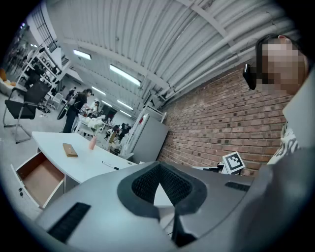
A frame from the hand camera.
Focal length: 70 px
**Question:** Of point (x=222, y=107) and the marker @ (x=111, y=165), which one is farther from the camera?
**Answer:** Point (x=222, y=107)

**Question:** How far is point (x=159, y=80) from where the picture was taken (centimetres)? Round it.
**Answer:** 215 centimetres

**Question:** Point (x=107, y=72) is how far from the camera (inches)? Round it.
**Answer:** 103 inches

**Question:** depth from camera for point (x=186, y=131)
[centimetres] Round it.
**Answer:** 118 centimetres

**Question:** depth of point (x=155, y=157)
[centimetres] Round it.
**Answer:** 139 centimetres

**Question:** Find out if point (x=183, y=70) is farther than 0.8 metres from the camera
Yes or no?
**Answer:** Yes

